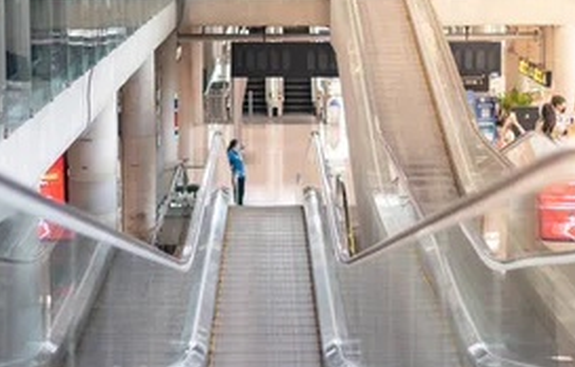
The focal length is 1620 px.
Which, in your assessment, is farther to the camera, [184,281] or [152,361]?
[184,281]

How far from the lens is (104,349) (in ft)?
23.0

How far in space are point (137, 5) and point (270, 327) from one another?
25.0 feet

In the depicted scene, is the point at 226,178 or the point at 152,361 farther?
the point at 226,178

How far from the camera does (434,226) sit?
6335 millimetres

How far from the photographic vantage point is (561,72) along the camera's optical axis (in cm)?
3297

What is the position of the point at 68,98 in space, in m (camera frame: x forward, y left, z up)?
(13.52, 1.83, 0.71)

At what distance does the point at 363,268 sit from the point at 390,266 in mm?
2002

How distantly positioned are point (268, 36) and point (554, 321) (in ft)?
96.3

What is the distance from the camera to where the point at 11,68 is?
35.1 feet

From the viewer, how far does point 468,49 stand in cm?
3293

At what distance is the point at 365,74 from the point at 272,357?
28.7 ft

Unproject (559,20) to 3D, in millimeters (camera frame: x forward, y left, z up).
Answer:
(30059, -5021, 3015)

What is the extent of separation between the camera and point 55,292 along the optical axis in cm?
548

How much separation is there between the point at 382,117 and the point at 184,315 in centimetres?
939

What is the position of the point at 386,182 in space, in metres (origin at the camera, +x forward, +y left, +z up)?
(17.29, -1.06, 0.01)

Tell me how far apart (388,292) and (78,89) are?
5931 millimetres

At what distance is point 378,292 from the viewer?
983cm

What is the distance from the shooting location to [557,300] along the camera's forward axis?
14.3 ft

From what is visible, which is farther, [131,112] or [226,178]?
[226,178]

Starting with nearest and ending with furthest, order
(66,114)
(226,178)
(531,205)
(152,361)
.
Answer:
(531,205) < (152,361) < (66,114) < (226,178)

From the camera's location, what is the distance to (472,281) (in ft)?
19.2

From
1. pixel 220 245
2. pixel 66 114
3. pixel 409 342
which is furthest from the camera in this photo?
pixel 220 245
